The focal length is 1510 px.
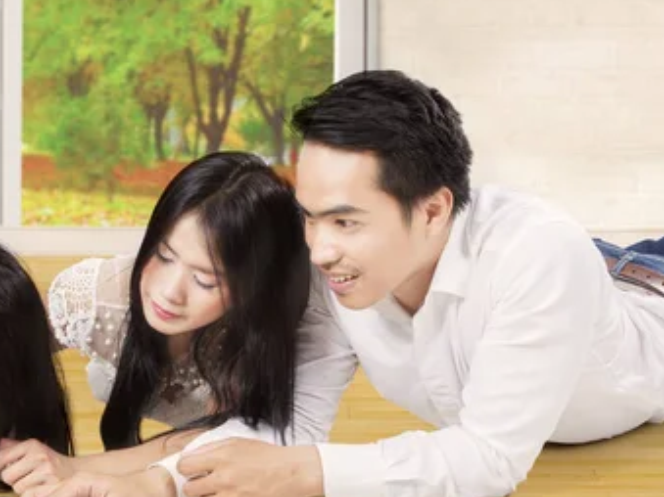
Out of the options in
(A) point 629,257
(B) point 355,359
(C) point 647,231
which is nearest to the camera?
(B) point 355,359

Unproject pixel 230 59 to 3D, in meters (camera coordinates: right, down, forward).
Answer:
(-0.47, -0.86, 6.90)

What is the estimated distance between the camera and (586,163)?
4.94m

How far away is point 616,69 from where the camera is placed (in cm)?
493

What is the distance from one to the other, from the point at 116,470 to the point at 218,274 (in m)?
0.32

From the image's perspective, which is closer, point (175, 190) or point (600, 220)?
point (175, 190)

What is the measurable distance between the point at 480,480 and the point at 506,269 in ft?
0.92

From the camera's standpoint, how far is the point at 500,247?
1.99 m

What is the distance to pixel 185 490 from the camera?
76.1 inches

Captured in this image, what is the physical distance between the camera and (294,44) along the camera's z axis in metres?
6.76

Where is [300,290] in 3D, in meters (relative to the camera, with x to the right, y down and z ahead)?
(-0.04, 0.06, 2.12)

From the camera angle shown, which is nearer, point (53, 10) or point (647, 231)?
point (647, 231)

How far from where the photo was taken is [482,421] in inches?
77.0

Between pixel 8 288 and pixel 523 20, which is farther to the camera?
pixel 523 20

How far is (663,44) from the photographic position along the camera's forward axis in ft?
16.2

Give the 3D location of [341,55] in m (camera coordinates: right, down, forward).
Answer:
(0.03, -0.63, 4.96)

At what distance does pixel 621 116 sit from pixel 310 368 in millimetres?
2969

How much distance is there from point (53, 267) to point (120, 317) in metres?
1.57

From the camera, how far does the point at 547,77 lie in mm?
4907

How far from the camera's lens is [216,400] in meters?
2.17

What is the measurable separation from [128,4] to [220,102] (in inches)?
24.2

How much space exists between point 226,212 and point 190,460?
329 millimetres

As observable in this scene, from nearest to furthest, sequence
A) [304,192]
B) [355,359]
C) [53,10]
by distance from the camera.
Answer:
[304,192], [355,359], [53,10]
